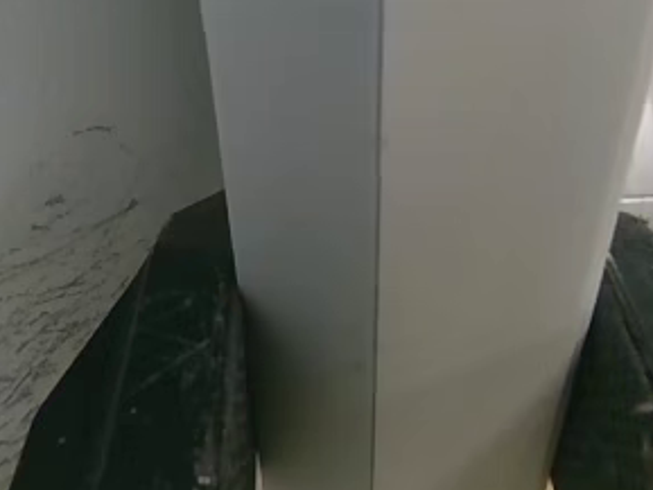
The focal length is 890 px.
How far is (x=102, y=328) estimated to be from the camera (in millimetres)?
70

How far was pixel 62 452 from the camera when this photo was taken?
6.2 centimetres

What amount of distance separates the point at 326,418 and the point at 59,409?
0.073 feet

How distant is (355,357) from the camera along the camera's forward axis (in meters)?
0.07

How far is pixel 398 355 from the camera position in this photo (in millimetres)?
68

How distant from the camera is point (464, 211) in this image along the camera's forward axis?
0.199 ft

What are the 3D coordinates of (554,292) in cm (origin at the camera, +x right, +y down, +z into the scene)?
(1.7, 0.3, 6.7)

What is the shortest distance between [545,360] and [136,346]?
0.103 feet

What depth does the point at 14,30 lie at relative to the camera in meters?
0.08

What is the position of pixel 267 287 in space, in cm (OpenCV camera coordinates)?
(-0.5, 0.3, 7.1)

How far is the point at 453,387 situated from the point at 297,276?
0.049ft

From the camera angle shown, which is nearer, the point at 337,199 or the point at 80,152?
the point at 337,199

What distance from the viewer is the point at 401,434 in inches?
2.91

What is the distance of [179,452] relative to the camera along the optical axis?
6.1 centimetres

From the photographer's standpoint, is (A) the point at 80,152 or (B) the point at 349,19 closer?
(B) the point at 349,19

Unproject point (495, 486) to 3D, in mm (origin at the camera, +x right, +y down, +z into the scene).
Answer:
(15, 21, 82)

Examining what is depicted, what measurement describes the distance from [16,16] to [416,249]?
0.153 feet

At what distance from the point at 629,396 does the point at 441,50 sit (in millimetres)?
30

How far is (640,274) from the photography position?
0.07 m

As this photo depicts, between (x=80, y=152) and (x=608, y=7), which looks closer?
(x=608, y=7)

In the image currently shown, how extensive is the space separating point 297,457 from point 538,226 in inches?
1.31
